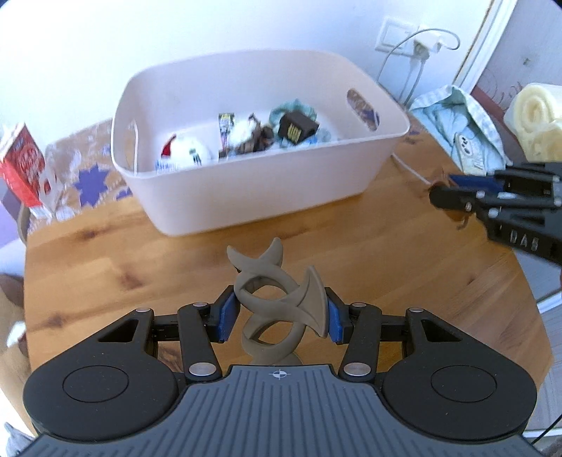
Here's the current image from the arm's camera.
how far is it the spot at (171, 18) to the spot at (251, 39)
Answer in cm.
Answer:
about 14.6 cm
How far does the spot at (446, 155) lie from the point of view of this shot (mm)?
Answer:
about 455 mm
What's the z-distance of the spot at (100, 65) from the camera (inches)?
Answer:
about 11.1 in
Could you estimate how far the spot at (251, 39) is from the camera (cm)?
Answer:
about 36.5 cm
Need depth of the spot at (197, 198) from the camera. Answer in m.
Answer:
about 0.243 m
